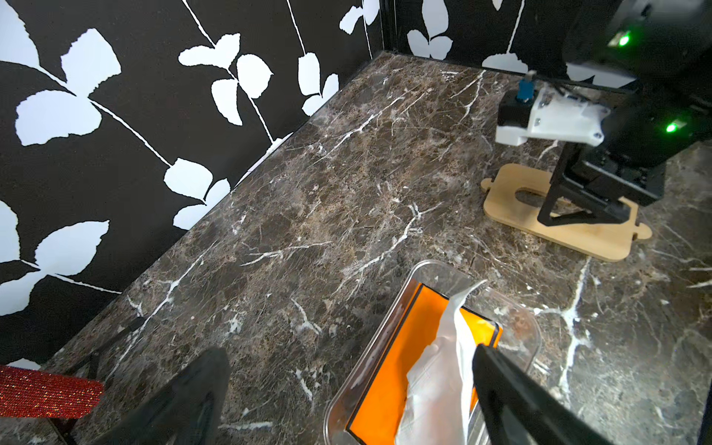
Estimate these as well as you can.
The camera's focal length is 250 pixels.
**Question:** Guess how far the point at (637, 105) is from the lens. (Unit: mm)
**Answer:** 202

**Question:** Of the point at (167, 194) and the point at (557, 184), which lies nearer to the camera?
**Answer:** point at (557, 184)

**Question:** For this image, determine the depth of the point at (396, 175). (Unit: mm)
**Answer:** 473

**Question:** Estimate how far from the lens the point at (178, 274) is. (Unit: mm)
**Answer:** 467

